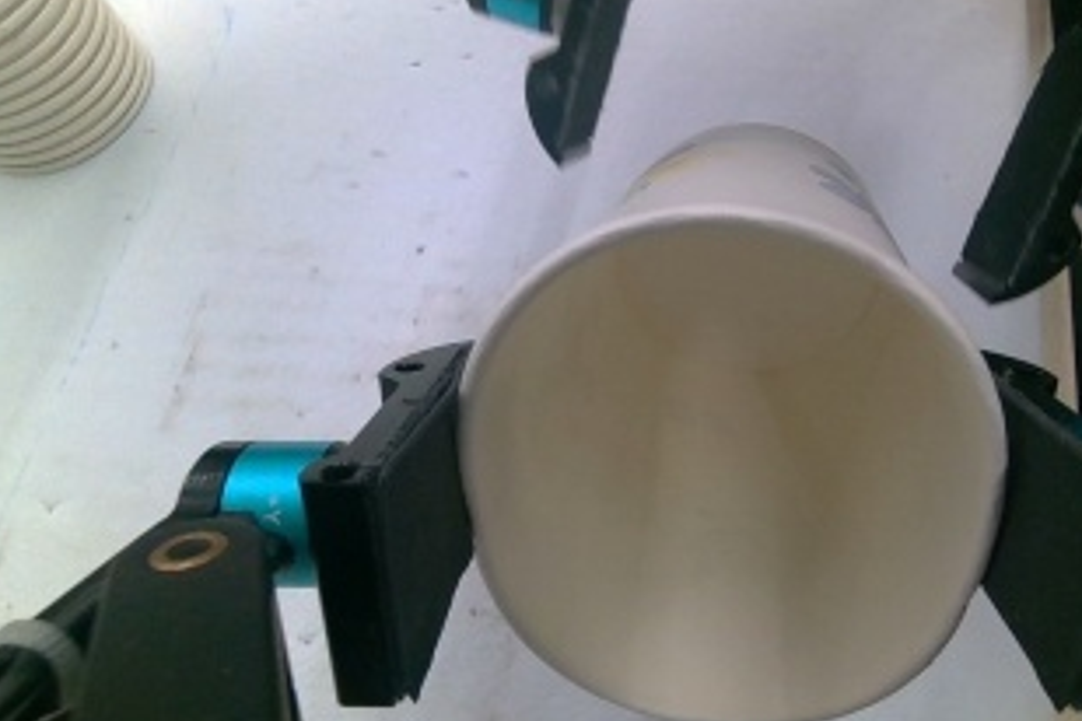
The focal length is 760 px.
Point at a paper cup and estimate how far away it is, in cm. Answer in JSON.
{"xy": [737, 442], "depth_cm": 15.7}
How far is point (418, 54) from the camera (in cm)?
28.5
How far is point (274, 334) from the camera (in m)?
0.242
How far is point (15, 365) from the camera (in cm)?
24.3
